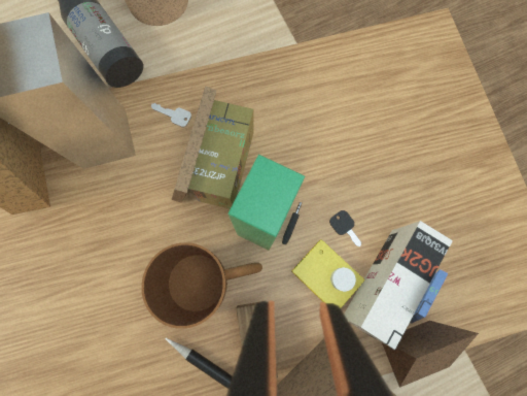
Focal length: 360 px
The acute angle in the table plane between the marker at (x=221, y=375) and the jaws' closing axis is 31 degrees.
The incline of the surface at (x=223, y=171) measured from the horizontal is 0 degrees.
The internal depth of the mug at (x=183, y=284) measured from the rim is 6.8 cm.
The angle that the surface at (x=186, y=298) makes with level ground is 0 degrees.
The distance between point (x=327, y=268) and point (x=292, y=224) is 5.9 cm.
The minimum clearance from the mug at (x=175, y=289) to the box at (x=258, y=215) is 1.7 cm.
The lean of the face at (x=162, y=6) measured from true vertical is 1 degree.
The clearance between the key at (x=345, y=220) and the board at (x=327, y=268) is 1.9 cm.
